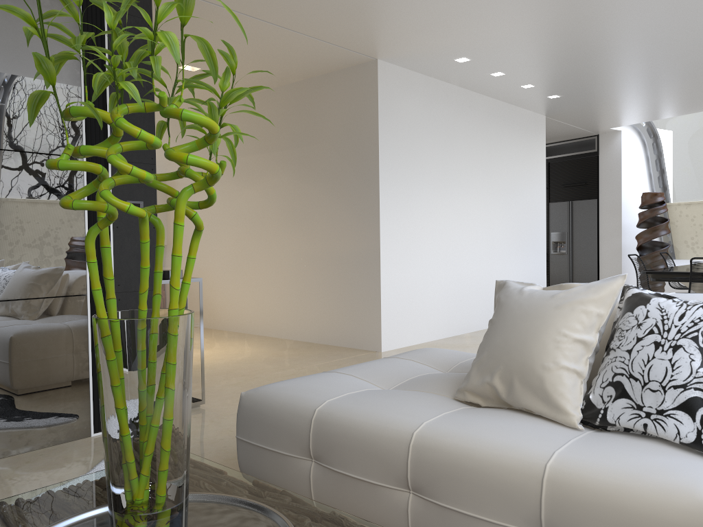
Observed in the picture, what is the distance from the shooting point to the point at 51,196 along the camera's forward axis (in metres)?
3.30

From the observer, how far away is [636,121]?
9.29m

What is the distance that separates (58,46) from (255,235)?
163 inches

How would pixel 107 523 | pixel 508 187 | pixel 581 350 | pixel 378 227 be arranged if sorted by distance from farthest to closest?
1. pixel 508 187
2. pixel 378 227
3. pixel 581 350
4. pixel 107 523

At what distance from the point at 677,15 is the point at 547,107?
331 cm

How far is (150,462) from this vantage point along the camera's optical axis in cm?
120

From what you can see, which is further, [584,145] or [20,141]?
[584,145]

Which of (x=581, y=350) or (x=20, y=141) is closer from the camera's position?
(x=581, y=350)

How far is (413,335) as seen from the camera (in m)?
6.48

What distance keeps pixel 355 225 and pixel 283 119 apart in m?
1.64

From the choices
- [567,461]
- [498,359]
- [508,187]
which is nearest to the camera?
[567,461]

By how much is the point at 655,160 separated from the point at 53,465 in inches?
416

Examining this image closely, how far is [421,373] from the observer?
2847 millimetres

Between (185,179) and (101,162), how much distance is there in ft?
16.0

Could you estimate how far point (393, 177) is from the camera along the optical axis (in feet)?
20.3

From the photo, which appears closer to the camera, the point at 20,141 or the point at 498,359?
the point at 498,359

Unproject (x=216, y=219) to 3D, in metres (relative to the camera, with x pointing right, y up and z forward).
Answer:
(-1.74, 0.56, 7.85)

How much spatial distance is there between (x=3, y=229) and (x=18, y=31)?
3.40ft

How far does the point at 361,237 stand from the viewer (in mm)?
6208

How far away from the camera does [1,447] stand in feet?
10.3

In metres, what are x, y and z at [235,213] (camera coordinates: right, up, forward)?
(-1.45, 0.63, 7.59)

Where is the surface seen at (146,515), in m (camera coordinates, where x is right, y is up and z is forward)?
(-0.40, -0.50, 1.20)

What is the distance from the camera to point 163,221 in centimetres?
861
